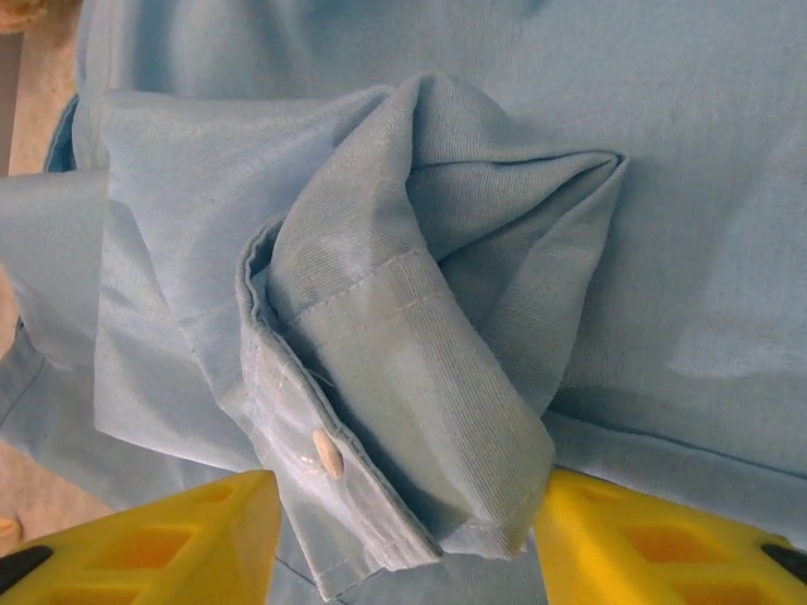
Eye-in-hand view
the white button at (332, 460) left-right relation to gripper:
left
gripper-frame vertical shift to the white button at (332, 460):
up: 0.3 in
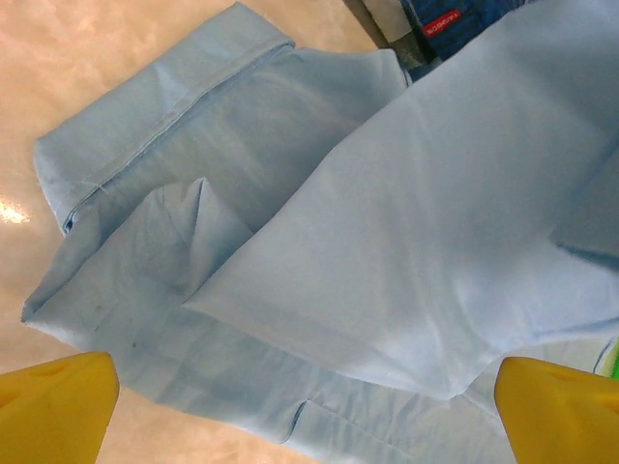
the red label left-right relation to gripper:
right
gripper-frame vertical shift to the red label:
up: 3.5 in
